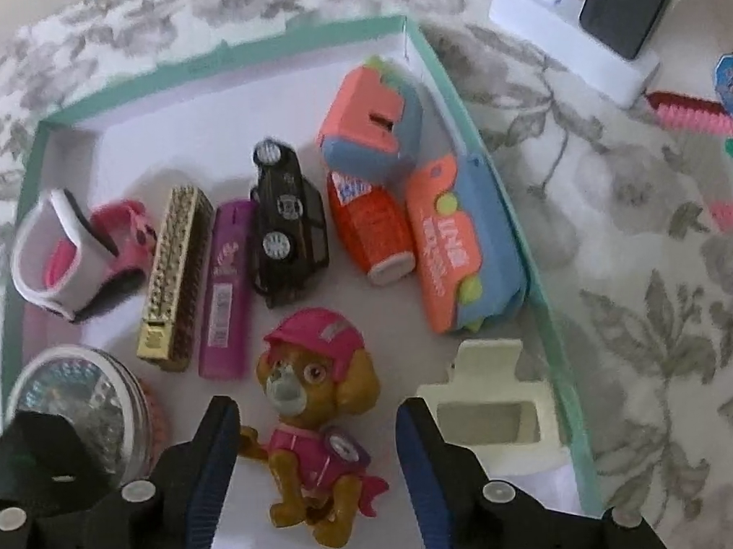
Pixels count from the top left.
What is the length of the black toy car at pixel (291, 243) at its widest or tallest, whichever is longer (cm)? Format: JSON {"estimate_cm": 6.6}
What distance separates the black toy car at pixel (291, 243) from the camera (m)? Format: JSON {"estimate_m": 0.163}
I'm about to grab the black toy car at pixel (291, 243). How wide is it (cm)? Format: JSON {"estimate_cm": 2.8}
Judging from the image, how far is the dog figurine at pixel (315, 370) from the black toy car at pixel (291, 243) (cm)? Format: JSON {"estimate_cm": 4.8}
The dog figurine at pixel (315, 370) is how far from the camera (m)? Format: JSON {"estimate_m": 0.145}
